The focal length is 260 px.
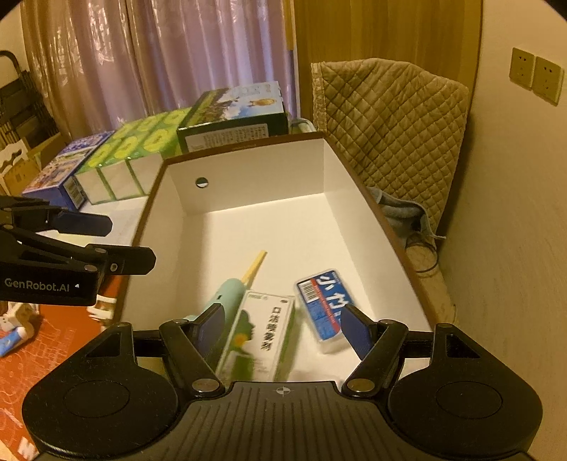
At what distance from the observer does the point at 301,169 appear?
406 millimetres

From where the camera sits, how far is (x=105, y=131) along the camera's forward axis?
55.58 inches

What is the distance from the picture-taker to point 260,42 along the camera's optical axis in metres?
1.10

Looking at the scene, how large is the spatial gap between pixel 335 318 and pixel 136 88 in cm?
169.3

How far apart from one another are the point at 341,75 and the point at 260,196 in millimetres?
350

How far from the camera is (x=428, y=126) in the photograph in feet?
1.80

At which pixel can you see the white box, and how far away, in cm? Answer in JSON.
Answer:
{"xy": [248, 170], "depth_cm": 39.2}

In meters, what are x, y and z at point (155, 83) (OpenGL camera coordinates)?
(-0.730, 0.933, -1.191)

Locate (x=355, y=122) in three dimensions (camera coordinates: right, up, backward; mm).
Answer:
(173, 291, -567)

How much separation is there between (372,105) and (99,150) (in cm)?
66.2

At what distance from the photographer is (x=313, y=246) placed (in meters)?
0.37

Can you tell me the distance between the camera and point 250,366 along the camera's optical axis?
231mm

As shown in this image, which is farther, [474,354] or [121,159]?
[121,159]

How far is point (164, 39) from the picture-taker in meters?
1.01

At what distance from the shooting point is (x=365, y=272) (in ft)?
0.98

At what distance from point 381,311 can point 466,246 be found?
0.63 metres

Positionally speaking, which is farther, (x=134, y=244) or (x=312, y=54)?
(x=312, y=54)

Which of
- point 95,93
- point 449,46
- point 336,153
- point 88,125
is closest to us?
point 336,153
